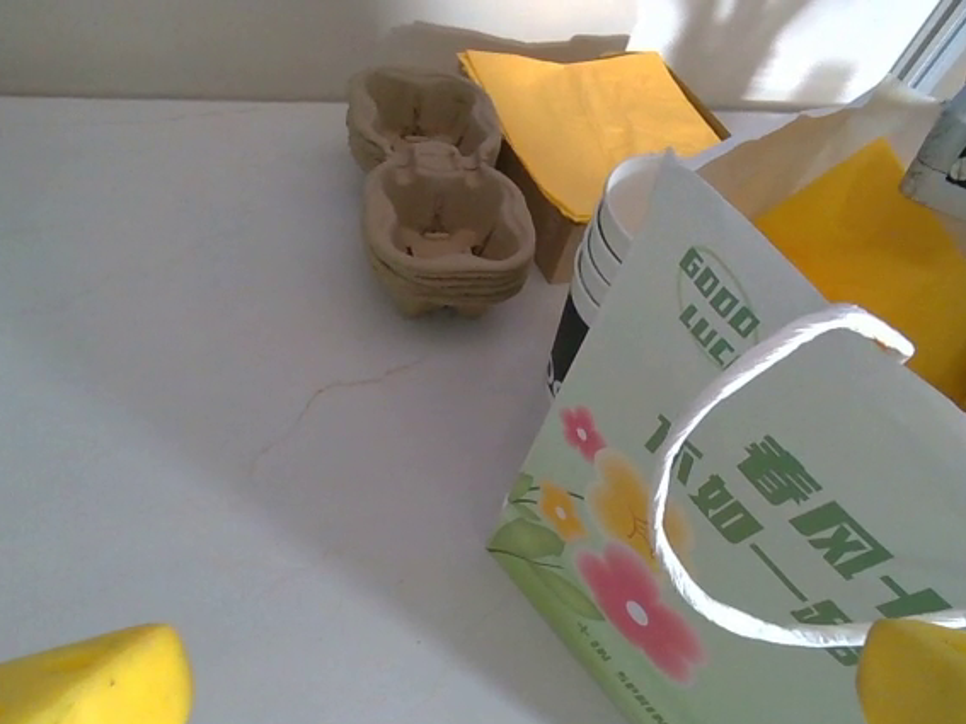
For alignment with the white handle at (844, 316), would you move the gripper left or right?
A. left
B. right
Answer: B
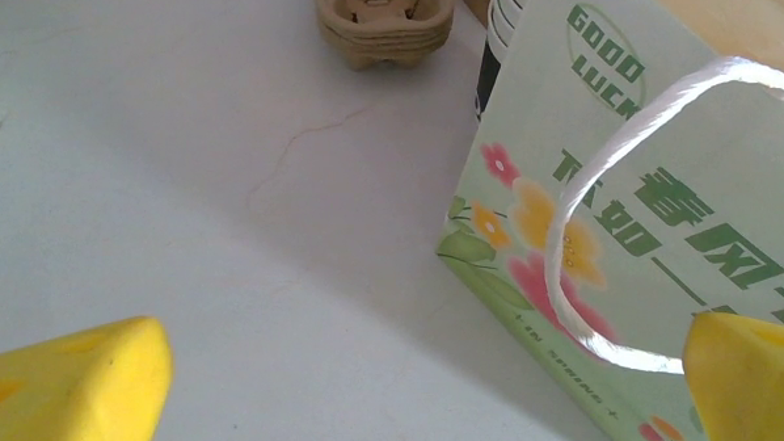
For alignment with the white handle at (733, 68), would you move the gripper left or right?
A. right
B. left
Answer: A
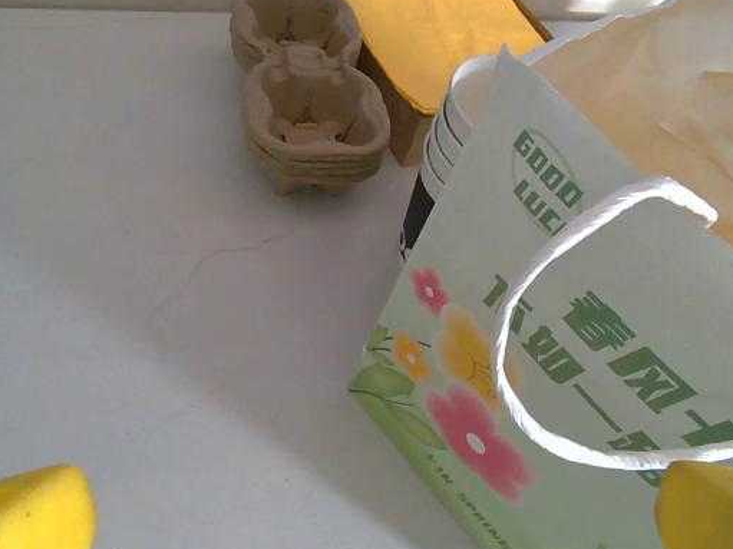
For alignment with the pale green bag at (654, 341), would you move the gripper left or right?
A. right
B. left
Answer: A
